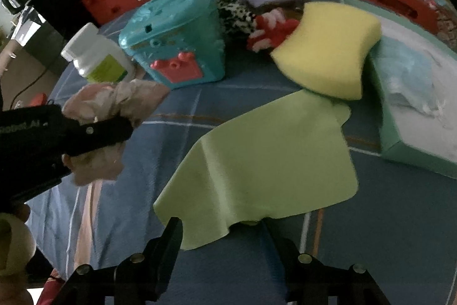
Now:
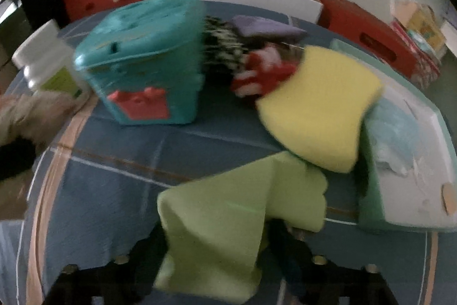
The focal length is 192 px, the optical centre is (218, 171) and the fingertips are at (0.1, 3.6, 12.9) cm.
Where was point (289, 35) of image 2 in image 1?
out of view
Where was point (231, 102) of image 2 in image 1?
[254, 59]
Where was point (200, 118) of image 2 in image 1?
[231, 75]
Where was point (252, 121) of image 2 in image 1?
[273, 72]
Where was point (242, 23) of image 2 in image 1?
out of view
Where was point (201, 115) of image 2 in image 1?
[229, 72]
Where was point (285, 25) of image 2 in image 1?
out of view
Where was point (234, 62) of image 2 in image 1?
[248, 27]
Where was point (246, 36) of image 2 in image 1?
[257, 7]
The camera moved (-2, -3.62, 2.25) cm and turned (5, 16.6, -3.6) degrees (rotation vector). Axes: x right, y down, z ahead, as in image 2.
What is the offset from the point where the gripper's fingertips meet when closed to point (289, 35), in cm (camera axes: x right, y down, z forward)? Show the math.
Match in image 1: out of view, so can't triangulate
Depth ≈ 15.4 cm
Right of the camera ≈ 7.5 cm
Down from the camera ≈ -14.3 cm
Offset = (right, down, depth) − fingertips = (7.5, -14.3, 15.4) − (0.1, 3.6, 12.9) = (7.4, -17.9, 2.5) cm
Between the fingers? no
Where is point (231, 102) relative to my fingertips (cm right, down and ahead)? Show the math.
Match in image 1: (254, 59)
Lens distortion: too large to triangulate
Depth ≈ 15.8 cm
Right of the camera ≈ 1.2 cm
Down from the camera ≈ -5.9 cm
Offset = (right, down, depth) − fingertips = (1.2, -5.9, 15.8) − (0.1, 3.6, 12.9) = (1.1, -9.5, 2.9) cm
Between the fingers? no
